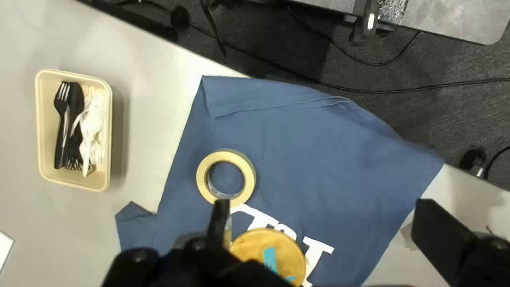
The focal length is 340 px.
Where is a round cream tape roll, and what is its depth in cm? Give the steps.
Position in the image: (225, 155)
Edges: (196, 172), (255, 181)
Size in pixels = √((255 - 196)² + (181 - 172)²) = 60 px
Actual size ≈ 11.5 cm
Depth = focal length · actual size / size in pixels = 340 · 11.5 / 60 = 65.2 cm
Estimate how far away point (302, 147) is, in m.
0.626
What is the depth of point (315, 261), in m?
0.685
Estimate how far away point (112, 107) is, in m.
0.691
